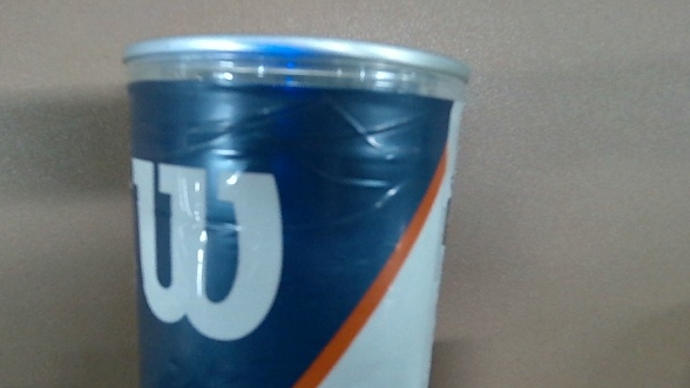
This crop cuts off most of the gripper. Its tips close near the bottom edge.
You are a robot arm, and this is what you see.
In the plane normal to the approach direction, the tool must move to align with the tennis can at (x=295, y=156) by 0.6cm right and 8.0cm up.
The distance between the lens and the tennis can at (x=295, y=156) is 7.4cm.
